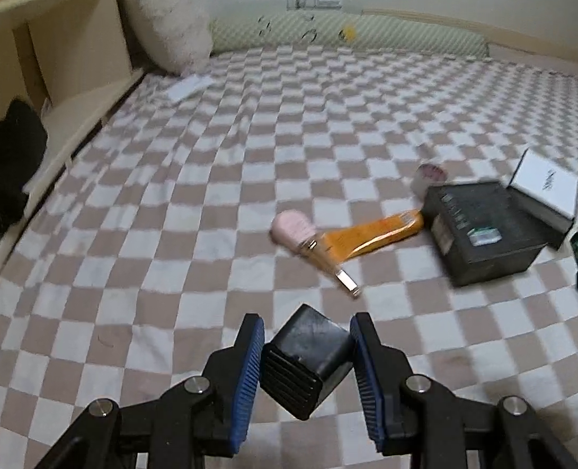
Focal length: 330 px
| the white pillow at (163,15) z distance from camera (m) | 0.549 |
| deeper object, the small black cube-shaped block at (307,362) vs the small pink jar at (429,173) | small pink jar |
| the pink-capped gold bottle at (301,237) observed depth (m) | 0.296 |
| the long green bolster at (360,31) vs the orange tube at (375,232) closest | orange tube |
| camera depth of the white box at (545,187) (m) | 0.294 |
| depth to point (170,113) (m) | 0.514 |
